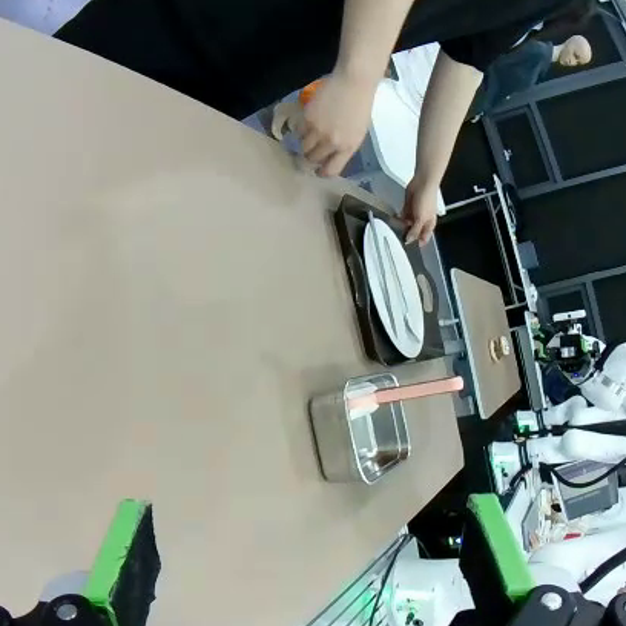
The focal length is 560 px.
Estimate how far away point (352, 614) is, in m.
0.936
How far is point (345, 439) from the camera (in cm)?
62.2
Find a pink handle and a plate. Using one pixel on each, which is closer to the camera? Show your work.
Pink handle: at (381, 395), depth ≈ 68.5 cm
Plate: at (393, 287), depth ≈ 96.9 cm
Comparison: 68.5 < 96.9
Closer: pink handle
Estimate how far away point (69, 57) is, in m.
0.424
